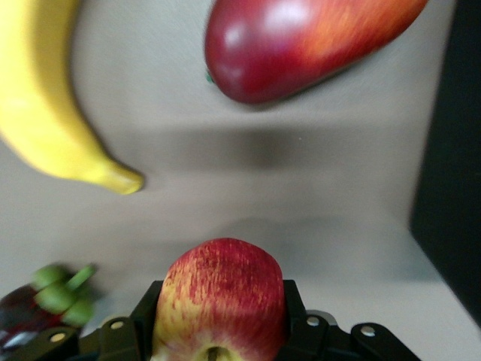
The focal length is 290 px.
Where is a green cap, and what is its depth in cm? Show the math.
Pixel: (65, 296)
Edges: (63, 279), (83, 324)
Apparent size = sqrt((83 - 63)^2 + (324 - 279)^2) = 49 px
Actual size: about 3.7 cm
Depth = focal length * actual size / apparent size = 290 * 3.7 / 49 = 21.9 cm
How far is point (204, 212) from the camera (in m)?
0.209
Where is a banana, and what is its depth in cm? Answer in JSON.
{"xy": [43, 127], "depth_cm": 16.2}
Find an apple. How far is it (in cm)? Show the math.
Pixel: (221, 312)
Edges: (158, 299), (284, 299)
Apparent size = 284 - 158 = 126 px
Actual size: about 5.6 cm
Depth = focal length * actual size / apparent size = 290 * 5.6 / 126 = 12.9 cm
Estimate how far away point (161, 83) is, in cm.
17.9
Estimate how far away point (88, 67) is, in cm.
17.7
